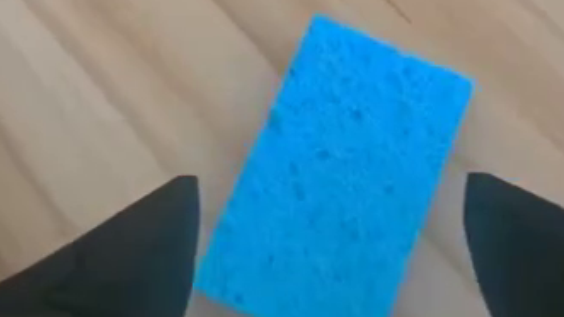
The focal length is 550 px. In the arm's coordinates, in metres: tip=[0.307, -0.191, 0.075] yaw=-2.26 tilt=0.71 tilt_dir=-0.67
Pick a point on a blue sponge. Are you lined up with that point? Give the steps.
Blue sponge: at (338, 207)
Going straight down, the gripper lands at: (319, 238)
Offset right in the picture ≈ 0.006 m
Offset up in the picture ≈ 0.010 m
Picture right, in the arm's axes = (cos(yaw), sin(yaw)) = (cos(-2.26), sin(-2.26)) = (-0.636, -0.772)
Picture up, in the arm's axes = (-sin(yaw), cos(yaw)) = (0.772, -0.636)
Move = offset right × picture right + offset up × picture up = 0.006 × (-0.636, -0.772) + 0.010 × (0.772, -0.636) = (0.004, -0.011) m
Target = tip + move = (0.307, -0.191) + (0.004, -0.011) = (0.311, -0.202) m
Length of the move = √(0.004² + (-0.011)²) = 0.012 m
Lined up (within 0.02 m)? 0.012 < 0.02, so yes
